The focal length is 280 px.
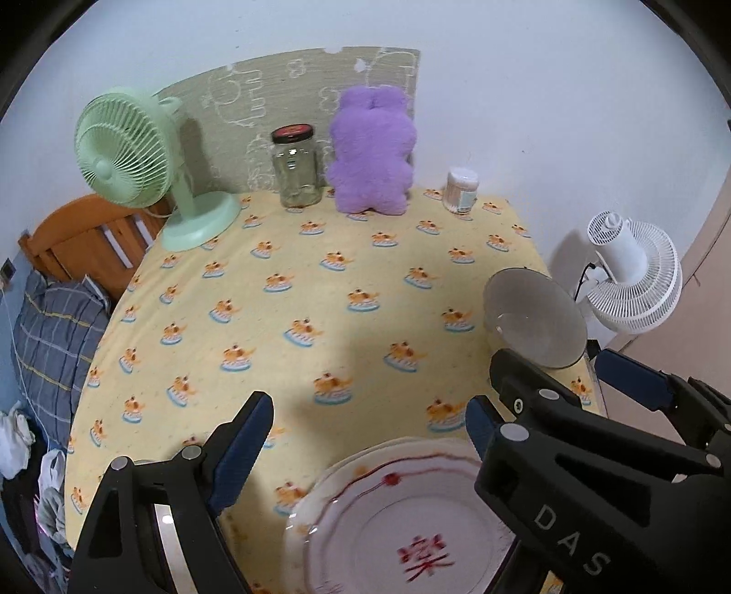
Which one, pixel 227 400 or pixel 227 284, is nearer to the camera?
pixel 227 400

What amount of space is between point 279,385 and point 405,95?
0.467 m

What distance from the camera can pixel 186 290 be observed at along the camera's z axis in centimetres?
35.1

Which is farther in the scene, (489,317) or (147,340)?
(147,340)

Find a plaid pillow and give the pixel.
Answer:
(54, 329)

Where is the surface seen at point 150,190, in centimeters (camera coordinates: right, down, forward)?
(-31.7, -18.7, 28.3)

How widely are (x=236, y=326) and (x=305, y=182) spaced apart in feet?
0.866

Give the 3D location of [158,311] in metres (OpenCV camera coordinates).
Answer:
(-0.308, -0.011, 0.328)

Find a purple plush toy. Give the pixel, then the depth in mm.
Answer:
(369, 151), 368 mm

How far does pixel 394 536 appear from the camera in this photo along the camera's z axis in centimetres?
17.4

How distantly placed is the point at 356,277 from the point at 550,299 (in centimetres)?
24.5

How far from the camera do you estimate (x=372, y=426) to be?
255 millimetres

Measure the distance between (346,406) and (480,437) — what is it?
19.5 centimetres

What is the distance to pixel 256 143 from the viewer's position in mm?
428

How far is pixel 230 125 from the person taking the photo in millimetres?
389

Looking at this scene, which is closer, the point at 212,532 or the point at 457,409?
the point at 212,532

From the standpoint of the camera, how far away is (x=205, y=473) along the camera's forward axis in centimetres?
6.5

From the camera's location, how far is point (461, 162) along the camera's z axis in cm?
46.7

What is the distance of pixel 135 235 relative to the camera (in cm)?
53.8
